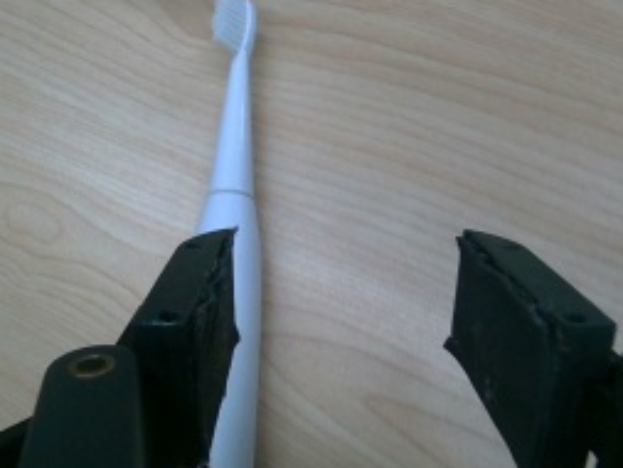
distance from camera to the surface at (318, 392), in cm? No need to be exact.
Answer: The surface at (318, 392) sits about 17 centimetres away.
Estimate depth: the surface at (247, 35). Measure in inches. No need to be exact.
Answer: That's 8 inches.
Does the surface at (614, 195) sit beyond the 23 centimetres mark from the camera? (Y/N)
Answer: N
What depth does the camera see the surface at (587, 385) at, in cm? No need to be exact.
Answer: About 7 centimetres.
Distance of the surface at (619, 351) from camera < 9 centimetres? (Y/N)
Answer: N
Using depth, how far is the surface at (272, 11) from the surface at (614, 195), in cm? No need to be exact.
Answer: Just about 14 centimetres.
